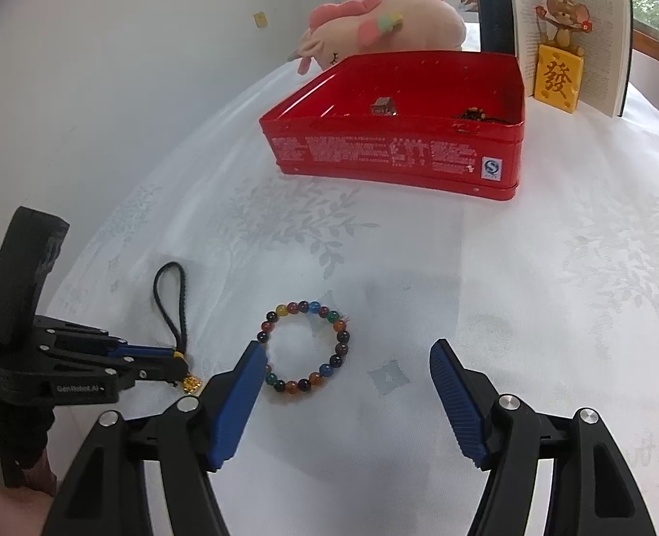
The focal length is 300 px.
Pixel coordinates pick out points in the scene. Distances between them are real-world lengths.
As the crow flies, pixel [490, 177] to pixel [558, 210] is 65 mm.
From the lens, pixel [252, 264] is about 243 mm away.
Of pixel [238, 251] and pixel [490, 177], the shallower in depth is pixel [490, 177].
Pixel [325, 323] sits 189 mm from the camera.
